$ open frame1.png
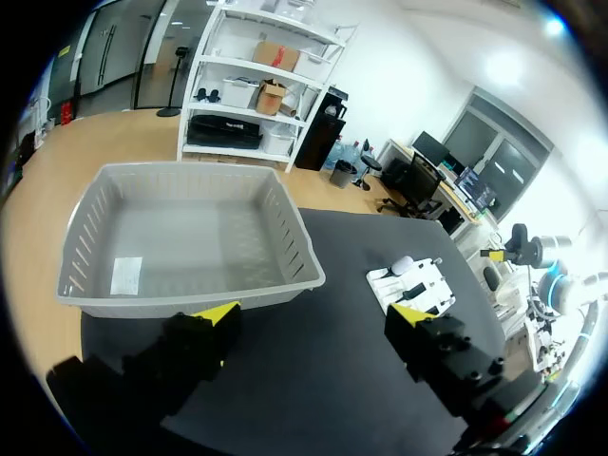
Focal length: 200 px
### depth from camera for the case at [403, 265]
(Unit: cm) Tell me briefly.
37.0 cm, roughly.

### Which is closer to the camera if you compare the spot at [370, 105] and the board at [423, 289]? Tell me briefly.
The board at [423, 289], it seems.

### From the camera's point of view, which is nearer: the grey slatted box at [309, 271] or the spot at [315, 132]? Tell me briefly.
Closer: the grey slatted box at [309, 271]

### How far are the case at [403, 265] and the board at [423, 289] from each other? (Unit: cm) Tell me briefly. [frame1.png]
Around 7.4 cm, point to point.

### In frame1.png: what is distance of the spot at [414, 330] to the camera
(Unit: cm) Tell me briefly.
Depth: 7.1 cm.

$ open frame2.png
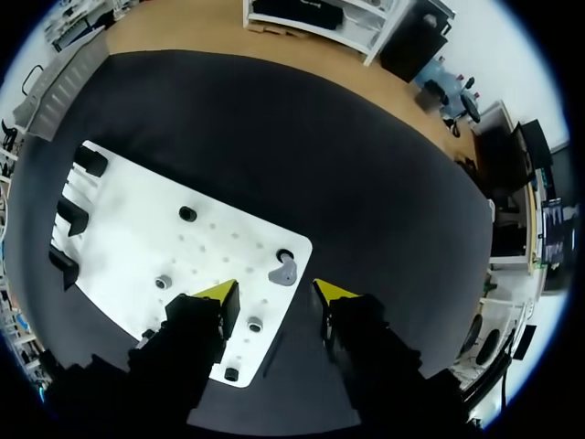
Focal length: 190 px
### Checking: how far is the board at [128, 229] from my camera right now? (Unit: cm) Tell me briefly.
13.3 cm from the camera.

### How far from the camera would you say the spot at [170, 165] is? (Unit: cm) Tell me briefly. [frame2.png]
I'd say 15.4 cm.

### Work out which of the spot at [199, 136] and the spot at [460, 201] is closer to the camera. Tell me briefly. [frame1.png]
The spot at [199, 136] is nearer.

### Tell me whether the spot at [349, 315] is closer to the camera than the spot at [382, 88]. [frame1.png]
yes

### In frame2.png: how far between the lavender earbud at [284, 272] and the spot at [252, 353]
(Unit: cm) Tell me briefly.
Around 9.0 cm.

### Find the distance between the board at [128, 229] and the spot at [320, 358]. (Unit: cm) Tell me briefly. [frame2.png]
I get 21.5 cm.

